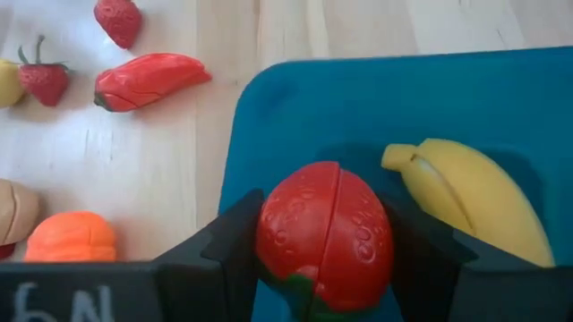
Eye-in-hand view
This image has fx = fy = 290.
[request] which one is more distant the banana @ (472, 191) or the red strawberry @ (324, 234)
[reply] banana
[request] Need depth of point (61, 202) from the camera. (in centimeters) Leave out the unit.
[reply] 22.0
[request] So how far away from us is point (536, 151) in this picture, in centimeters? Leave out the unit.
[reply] 12.8
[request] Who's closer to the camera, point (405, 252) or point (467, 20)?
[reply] point (405, 252)
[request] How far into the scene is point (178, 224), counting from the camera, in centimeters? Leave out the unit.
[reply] 18.1
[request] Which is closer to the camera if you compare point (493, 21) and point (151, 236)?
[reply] point (493, 21)
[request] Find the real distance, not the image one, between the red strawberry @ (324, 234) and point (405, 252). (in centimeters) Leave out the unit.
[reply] 2.2
